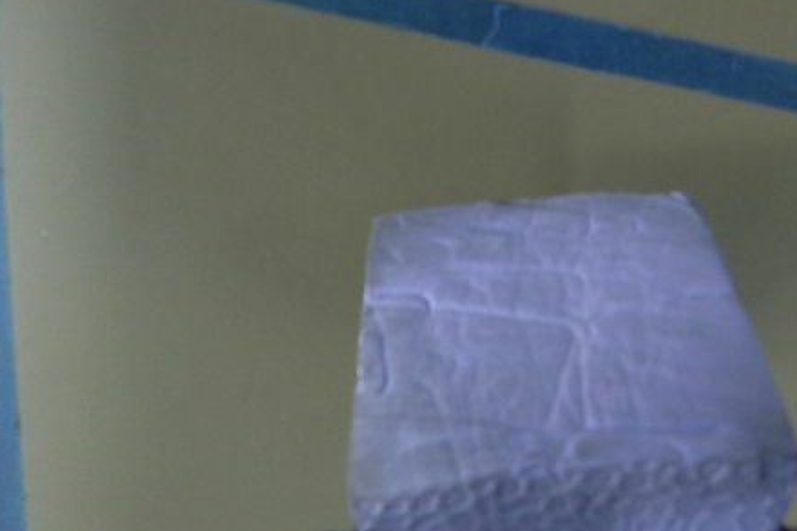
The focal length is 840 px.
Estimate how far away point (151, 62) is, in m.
0.163
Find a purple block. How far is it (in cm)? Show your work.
Position in the image: (575, 444)
Endpoints: (355, 405), (781, 405)
Apparent span = 781 - 355 = 426 px
True span: about 5.8 cm
Depth = focal length * true span / apparent span = 840 * 5.8 / 426 = 11.4 cm
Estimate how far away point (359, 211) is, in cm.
18.1
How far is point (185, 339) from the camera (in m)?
0.199
